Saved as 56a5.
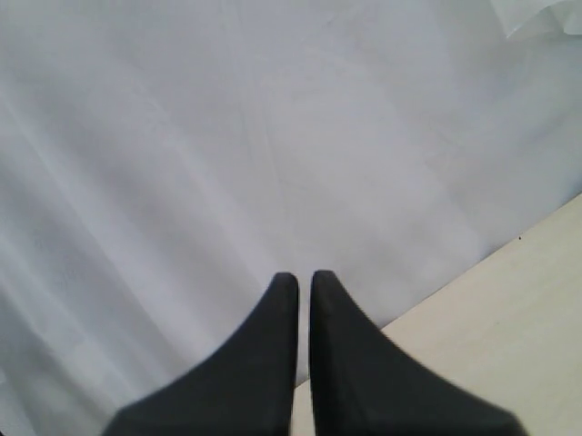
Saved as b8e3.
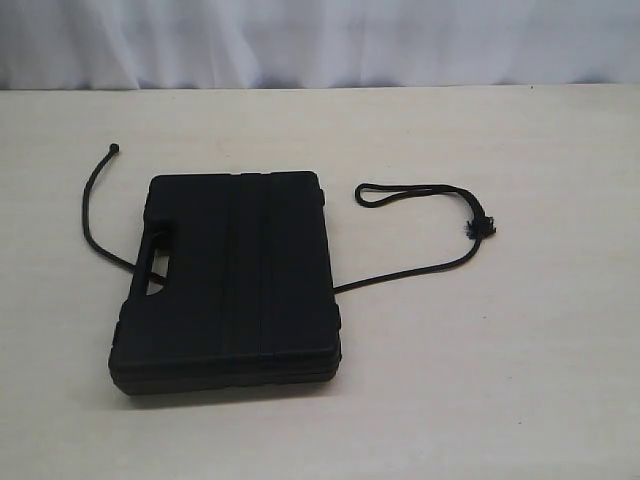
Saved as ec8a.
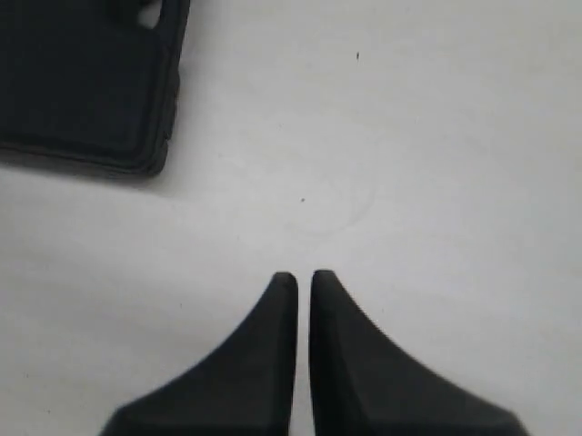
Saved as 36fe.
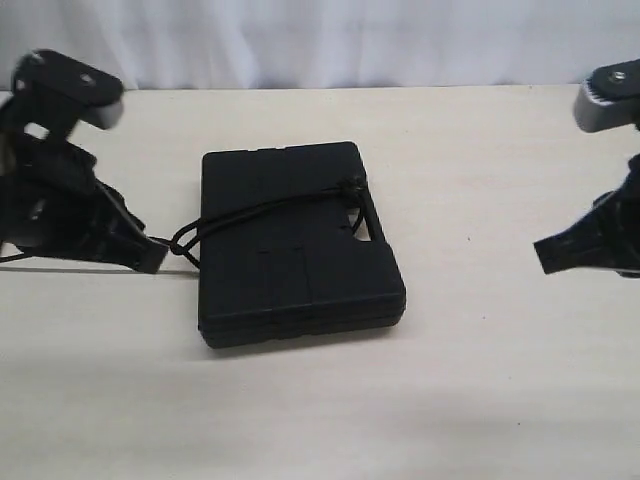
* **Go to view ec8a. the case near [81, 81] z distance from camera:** 28 centimetres
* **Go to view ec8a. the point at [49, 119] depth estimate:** 28 centimetres
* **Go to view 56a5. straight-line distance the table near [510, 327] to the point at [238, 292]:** 31 centimetres
